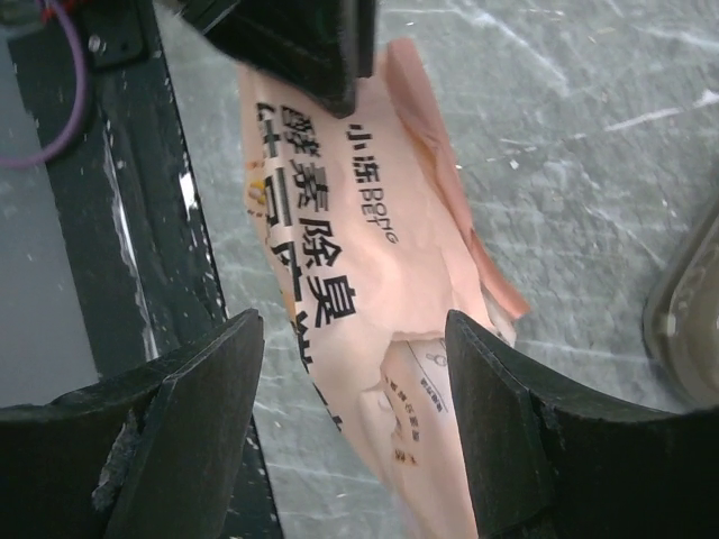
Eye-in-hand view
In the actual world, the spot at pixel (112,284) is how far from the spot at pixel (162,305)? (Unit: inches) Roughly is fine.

Straight line: 2 in.

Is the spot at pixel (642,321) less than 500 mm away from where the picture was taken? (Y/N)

Y

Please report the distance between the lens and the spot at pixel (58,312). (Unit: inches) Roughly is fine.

14 in.

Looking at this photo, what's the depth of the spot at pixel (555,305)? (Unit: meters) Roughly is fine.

Looks like 0.35 m.

